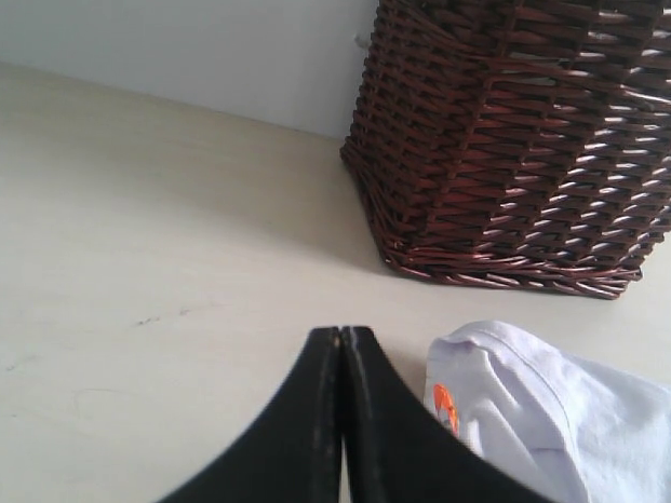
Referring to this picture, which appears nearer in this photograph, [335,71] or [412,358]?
[412,358]

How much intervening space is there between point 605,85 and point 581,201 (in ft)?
0.343

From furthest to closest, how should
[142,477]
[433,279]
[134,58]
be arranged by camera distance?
[134,58] → [433,279] → [142,477]

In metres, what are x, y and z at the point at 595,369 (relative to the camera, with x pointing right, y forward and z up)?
(0.187, 0.391, -0.085)

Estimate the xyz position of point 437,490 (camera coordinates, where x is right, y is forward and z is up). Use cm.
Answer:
(1.1, 6.1, -2.7)

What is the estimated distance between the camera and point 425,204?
0.429 metres

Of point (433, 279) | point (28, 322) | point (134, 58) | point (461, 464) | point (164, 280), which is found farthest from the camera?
point (134, 58)

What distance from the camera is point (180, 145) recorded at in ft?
1.818

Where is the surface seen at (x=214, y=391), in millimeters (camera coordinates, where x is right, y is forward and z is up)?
(-73, 327, -84)

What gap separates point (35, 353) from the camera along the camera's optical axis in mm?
314

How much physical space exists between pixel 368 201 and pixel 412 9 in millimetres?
185

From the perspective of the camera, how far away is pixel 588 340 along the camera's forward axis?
47.4 centimetres

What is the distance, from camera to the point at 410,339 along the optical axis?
1.351 feet

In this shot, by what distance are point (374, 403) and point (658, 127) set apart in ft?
1.384

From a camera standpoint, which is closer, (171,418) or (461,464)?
(461,464)

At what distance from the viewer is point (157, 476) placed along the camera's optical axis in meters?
0.279

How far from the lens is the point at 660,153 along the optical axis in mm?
427

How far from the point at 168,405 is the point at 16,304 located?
11.9 cm

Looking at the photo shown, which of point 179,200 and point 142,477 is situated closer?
point 142,477

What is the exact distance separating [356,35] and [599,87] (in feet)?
1.017

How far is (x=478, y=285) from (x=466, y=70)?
0.202 metres

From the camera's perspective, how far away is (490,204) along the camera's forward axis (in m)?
0.426

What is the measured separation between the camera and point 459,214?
0.431 metres
